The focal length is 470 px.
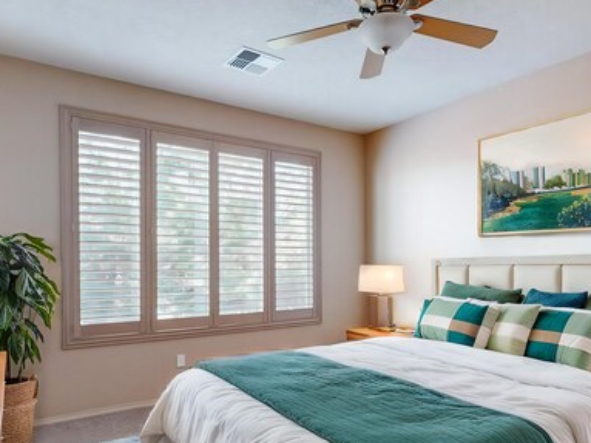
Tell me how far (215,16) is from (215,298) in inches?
95.3

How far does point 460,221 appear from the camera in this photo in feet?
14.2

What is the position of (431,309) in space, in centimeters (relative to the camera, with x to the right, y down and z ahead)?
(106, 69, 358)

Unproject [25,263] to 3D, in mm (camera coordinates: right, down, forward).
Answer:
(-1786, 285, 3111)

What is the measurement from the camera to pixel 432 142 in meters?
4.67

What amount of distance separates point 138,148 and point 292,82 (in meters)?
1.42

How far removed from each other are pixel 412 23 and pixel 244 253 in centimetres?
284

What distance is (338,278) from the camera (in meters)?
5.27

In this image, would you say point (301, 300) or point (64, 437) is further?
point (301, 300)

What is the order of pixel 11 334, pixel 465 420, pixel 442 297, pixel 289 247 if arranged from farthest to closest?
pixel 289 247
pixel 442 297
pixel 11 334
pixel 465 420

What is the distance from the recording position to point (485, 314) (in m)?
3.21

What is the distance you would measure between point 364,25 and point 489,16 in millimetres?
1124

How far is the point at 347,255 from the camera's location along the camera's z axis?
536 cm

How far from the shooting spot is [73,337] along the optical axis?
3.66 meters

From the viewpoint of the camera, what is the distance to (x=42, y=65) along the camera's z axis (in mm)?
3744

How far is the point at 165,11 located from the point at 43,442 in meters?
2.96

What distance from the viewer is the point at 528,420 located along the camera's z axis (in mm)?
1798

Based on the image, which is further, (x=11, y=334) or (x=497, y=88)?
(x=497, y=88)

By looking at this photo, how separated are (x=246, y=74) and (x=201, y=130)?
80 cm

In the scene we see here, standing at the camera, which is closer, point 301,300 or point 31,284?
point 31,284

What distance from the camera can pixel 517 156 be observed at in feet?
12.6

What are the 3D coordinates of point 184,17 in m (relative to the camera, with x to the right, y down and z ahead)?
(-0.68, -1.24, 3.02)

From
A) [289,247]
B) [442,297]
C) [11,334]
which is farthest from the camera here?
[289,247]
